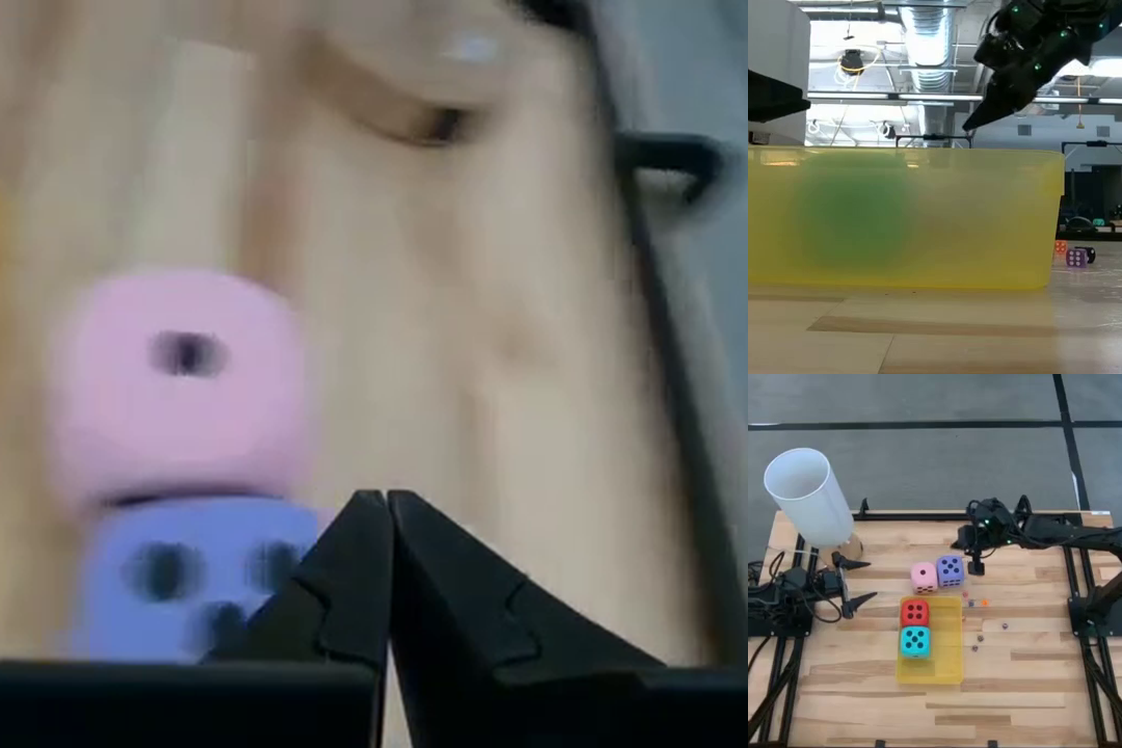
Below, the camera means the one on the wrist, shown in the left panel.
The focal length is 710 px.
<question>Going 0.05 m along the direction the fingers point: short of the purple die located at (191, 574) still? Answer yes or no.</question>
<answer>yes</answer>
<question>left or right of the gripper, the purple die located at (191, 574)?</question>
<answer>left</answer>
